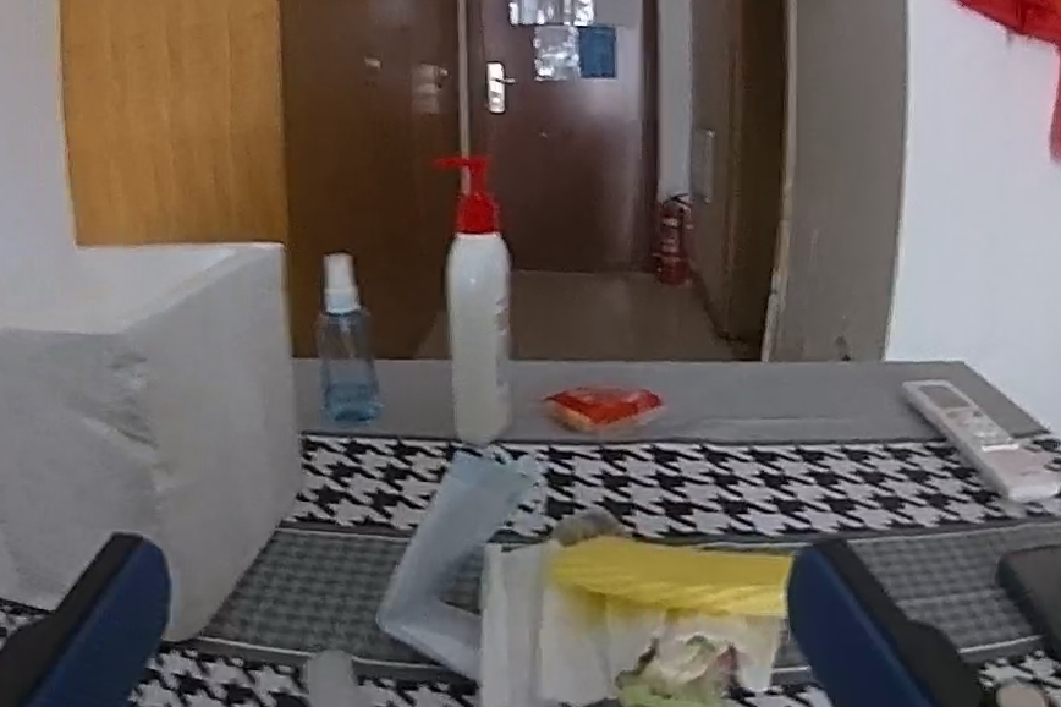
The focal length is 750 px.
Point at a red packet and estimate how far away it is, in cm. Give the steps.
Position in the image: (598, 406)
Endpoints: (549, 410), (659, 410)
Span in the image = 659 - 549 = 110 px
Real span ≈ 8.2 cm
Depth = focal length × real span / span in the image = 750 × 8.2 / 110 = 55.9 cm
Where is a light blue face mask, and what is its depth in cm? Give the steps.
Position in the image: (462, 535)
Endpoints: (423, 656), (487, 451)
Span in the image = √((487 - 423)² + (656 - 451)²) = 215 px
Real span ≈ 9.8 cm
Depth = focal length × real span / span in the image = 750 × 9.8 / 215 = 34.2 cm
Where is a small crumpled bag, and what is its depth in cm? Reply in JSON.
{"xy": [670, 697], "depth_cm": 23.3}
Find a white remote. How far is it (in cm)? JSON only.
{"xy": [978, 436], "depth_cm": 45.5}
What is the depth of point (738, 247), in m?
2.853
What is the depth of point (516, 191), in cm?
401.7
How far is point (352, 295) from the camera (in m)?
0.554
